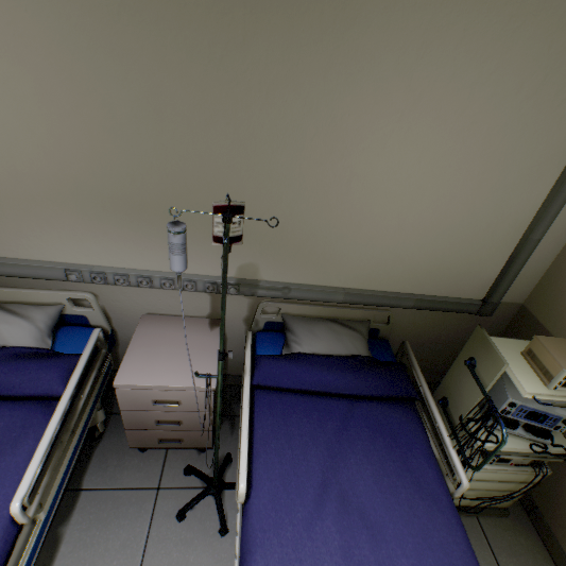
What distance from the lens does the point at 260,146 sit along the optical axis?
5.58 feet

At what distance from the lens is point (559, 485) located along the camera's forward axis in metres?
1.94

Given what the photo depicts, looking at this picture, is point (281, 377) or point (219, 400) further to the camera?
point (281, 377)

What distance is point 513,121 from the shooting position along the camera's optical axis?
5.52 ft

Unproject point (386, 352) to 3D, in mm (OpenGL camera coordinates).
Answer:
(718, -482, -2294)

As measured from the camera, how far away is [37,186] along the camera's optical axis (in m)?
1.77

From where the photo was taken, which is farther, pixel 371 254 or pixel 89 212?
pixel 371 254

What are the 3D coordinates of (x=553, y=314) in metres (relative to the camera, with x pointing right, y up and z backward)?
(1.77, -0.21, -2.12)

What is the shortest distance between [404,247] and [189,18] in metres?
1.53

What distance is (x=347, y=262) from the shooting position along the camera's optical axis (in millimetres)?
2105

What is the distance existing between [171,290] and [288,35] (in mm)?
1463

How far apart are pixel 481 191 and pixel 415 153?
48 centimetres

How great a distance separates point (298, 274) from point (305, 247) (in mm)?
191

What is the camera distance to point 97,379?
1960 mm

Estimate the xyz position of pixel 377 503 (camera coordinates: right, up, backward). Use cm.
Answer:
(43, -100, -146)

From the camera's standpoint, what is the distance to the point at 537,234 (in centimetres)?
200

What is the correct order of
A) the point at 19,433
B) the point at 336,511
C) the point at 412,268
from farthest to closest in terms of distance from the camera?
the point at 412,268, the point at 19,433, the point at 336,511

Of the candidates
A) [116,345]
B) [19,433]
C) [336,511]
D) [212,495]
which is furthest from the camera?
[116,345]

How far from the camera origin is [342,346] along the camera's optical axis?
2100mm

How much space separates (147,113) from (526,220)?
2142 millimetres

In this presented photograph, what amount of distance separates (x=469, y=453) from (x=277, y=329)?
1328 mm

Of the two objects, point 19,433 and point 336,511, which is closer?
point 336,511

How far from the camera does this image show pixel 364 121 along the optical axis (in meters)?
1.66
